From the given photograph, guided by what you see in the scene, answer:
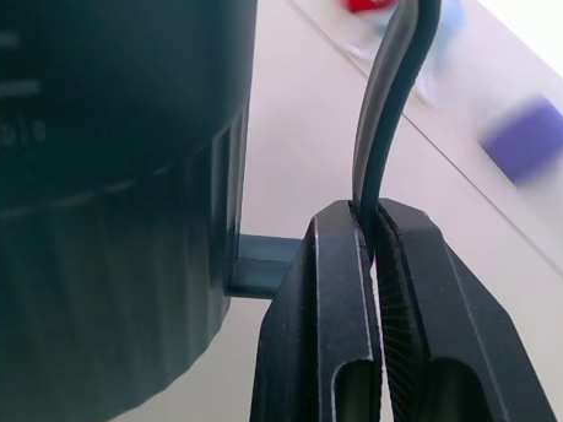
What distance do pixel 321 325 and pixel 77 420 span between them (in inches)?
2.53

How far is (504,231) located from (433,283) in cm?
29.0

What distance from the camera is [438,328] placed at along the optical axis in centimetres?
6.1

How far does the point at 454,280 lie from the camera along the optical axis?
0.066 meters

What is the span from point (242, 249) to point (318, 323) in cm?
4.5

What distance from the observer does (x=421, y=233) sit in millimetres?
75

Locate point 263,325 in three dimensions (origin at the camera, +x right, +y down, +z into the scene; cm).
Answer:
(-0.2, 1.6, 6.7)

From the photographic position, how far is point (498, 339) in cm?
6.1

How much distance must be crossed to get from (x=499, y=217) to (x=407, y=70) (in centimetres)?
29.3

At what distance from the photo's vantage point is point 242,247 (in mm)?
105

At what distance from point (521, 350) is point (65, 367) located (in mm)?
72

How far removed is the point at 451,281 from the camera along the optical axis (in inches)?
2.60

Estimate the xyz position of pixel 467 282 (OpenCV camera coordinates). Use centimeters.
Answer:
(2.6, 1.0, 6.7)

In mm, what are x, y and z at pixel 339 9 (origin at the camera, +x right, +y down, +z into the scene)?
(47, -164, 386)

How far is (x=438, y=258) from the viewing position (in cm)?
7.0

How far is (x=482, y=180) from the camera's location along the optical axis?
0.347m

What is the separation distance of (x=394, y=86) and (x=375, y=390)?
0.144 ft

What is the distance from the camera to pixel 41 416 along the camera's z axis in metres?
0.093
